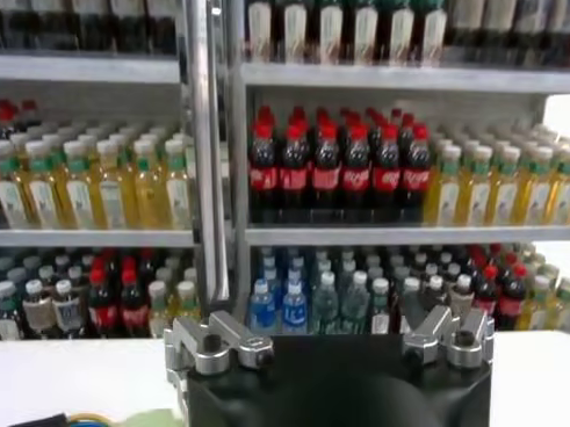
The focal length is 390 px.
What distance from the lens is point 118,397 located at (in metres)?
0.37

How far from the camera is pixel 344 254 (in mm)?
1039

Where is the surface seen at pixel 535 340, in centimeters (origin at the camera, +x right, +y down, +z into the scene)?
(29.2, 14.8, 42.2)

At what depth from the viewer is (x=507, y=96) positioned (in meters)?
1.14

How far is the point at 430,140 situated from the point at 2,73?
0.92m

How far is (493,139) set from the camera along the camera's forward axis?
91.8 centimetres

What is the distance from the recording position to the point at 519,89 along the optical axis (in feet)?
2.62

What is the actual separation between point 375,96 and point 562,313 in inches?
31.11

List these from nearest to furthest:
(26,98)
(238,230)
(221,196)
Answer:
(221,196) → (238,230) → (26,98)

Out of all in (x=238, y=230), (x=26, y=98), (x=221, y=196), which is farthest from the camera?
(x=26, y=98)

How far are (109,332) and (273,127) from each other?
644mm

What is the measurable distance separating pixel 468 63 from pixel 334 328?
70.8cm

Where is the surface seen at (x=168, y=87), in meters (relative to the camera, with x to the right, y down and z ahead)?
(-0.328, -0.359, 1.130)

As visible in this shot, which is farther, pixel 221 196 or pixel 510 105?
pixel 510 105

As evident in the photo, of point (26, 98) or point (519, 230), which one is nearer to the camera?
point (519, 230)

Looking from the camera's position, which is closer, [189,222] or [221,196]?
[221,196]

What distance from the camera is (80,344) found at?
0.43 meters

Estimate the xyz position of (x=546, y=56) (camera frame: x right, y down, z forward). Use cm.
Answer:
(58.5, -35.3, 81.4)

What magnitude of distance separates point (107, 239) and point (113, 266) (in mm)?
146

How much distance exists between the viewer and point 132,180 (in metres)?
0.89

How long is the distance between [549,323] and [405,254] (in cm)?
41.8

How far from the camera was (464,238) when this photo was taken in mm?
882

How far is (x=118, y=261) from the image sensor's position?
40.43 inches
